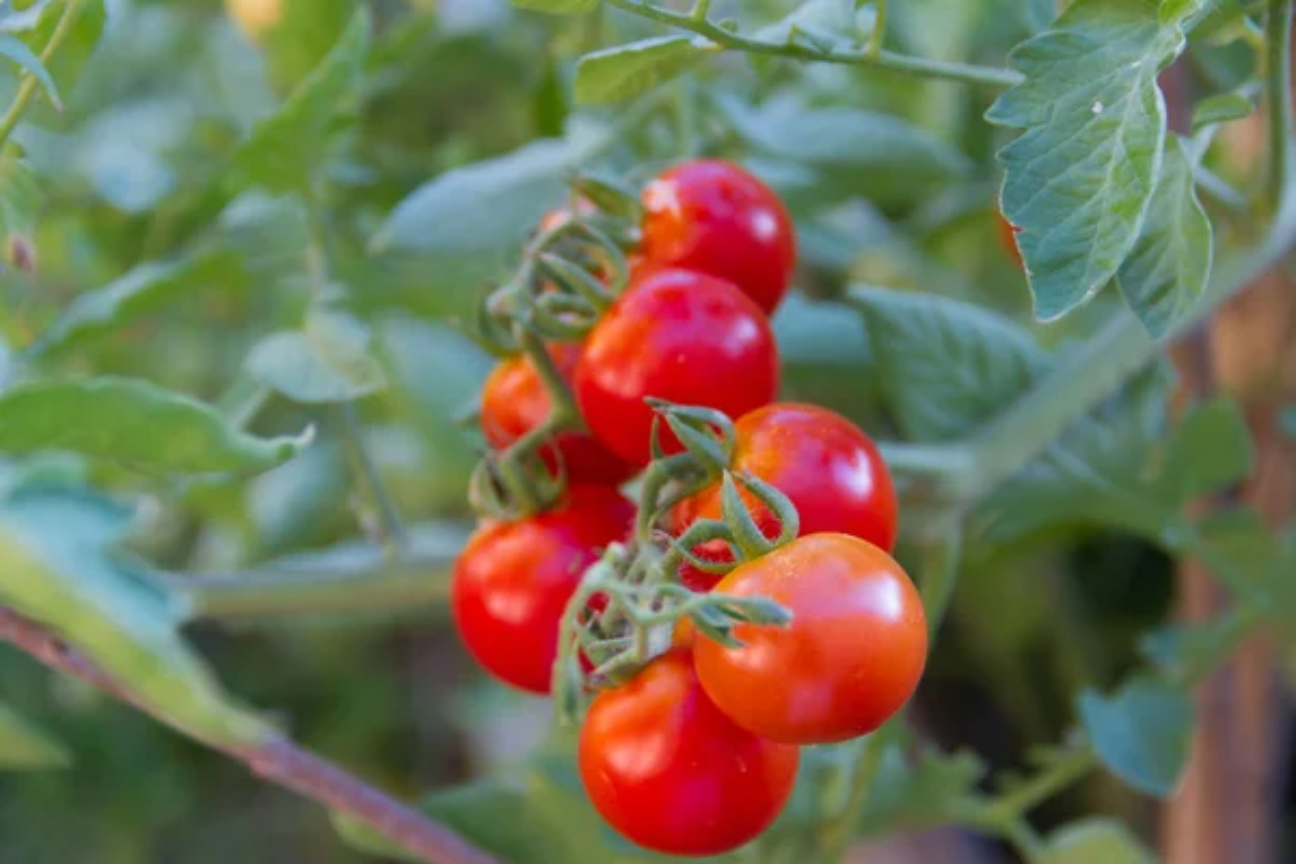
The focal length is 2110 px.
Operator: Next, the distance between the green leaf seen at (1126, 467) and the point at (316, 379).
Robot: Close to 0.147 meters.
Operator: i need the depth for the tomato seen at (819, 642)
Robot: About 0.247 meters.
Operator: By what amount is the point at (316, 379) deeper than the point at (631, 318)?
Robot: 0.045 meters behind.
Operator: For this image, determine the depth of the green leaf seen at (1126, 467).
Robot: Close to 0.381 meters.
